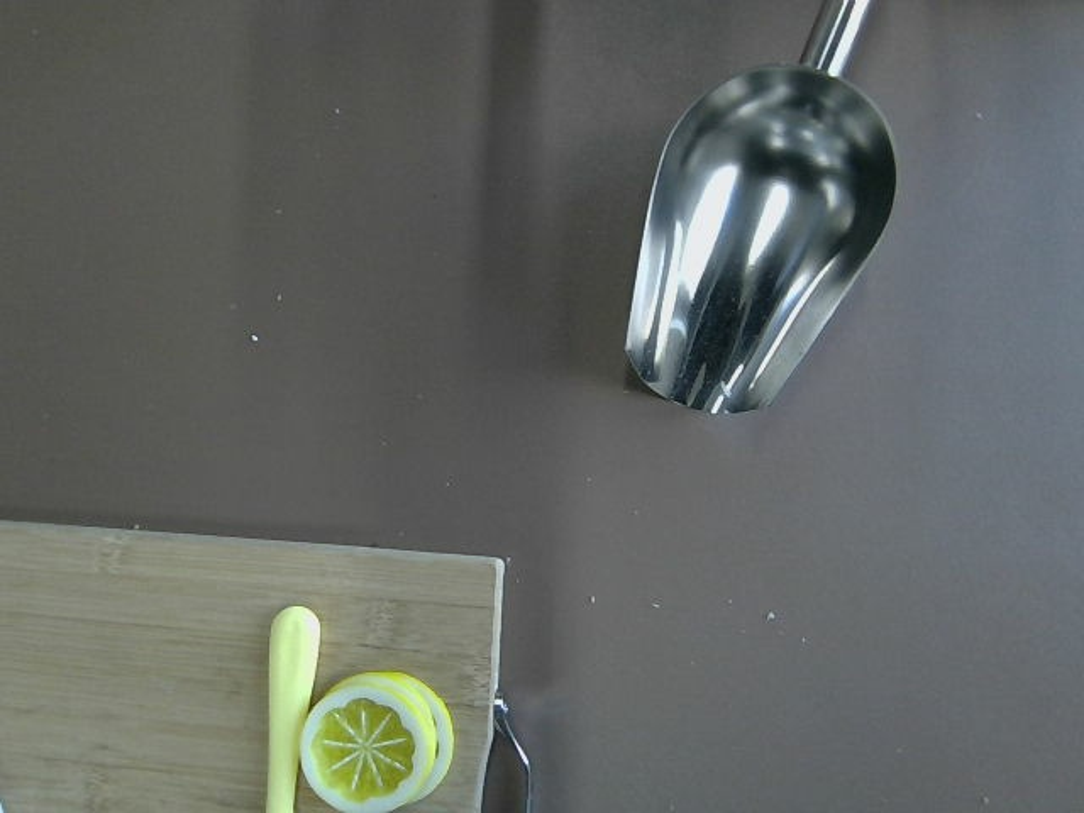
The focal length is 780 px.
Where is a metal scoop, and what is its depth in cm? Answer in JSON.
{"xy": [773, 190], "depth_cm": 33.7}
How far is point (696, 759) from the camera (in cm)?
35.9
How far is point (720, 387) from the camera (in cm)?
34.6
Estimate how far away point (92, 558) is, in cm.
37.2
